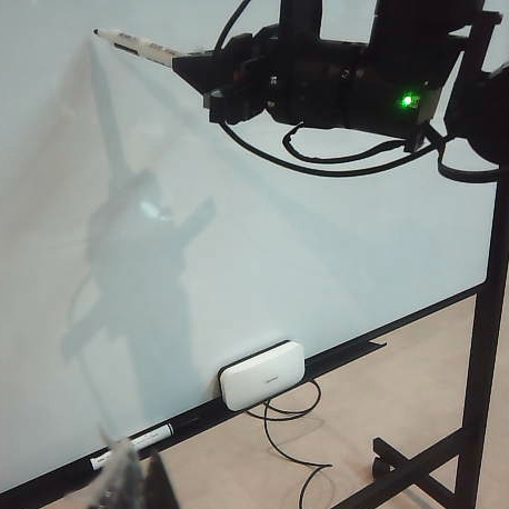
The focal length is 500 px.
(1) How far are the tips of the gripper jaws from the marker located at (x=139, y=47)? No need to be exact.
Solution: approximately 41 centimetres
